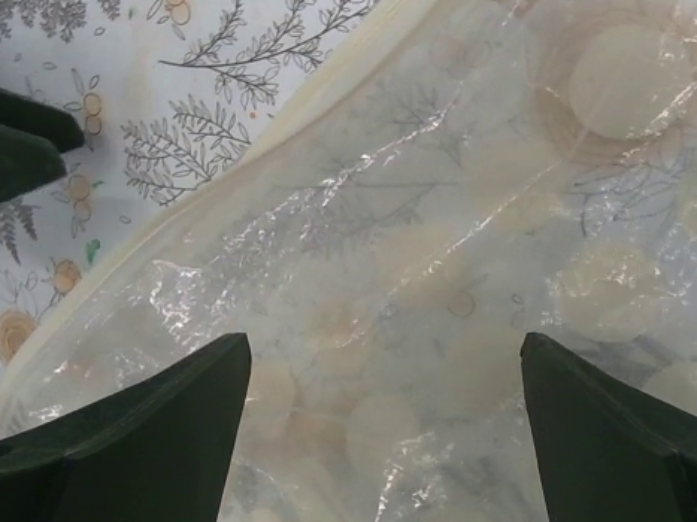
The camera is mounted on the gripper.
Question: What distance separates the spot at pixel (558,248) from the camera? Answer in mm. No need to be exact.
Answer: approximately 169 mm

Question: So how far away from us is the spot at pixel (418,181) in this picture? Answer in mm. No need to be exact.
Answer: approximately 186 mm

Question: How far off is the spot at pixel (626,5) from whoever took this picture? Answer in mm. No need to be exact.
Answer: approximately 149 mm

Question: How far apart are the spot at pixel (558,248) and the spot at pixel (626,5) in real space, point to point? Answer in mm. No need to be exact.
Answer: approximately 67 mm

